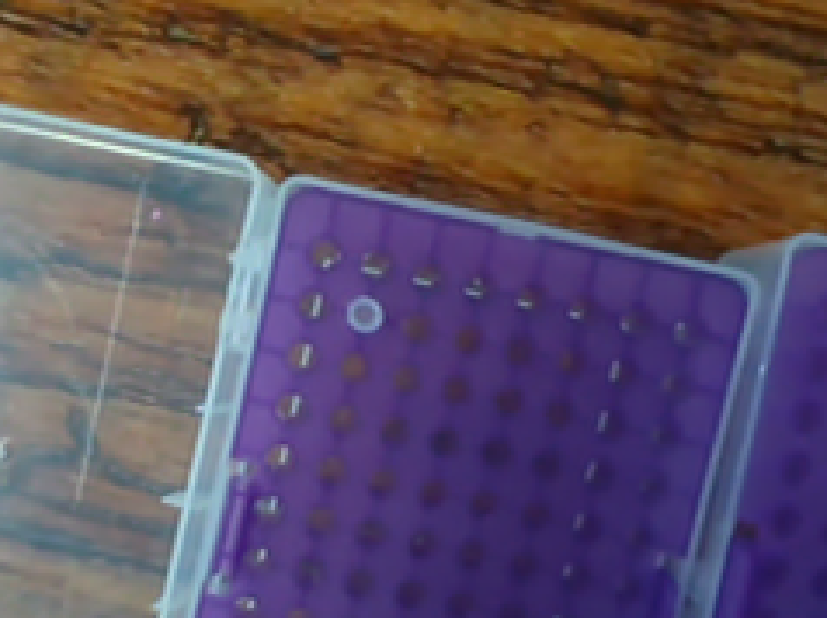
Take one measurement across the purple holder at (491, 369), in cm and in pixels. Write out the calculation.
Real span ~ 7.8 cm
Edge pixels: (230, 498), (679, 596)
Span in the image = sqrt((679 - 230)**2 + (596 - 498)**2) = 460 px
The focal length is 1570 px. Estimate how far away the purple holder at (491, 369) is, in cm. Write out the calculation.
Distance from the camera = focal length * real span / span in the image = 1570 * 7.8 / 460 = 26.6 cm
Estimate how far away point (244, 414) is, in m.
0.264
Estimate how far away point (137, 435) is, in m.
0.308
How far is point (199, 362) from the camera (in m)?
0.306
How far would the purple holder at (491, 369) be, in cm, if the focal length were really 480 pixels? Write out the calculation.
Distance from the camera = focal length * real span / span in the image = 480 * 7.8 / 460 = 8.1 cm
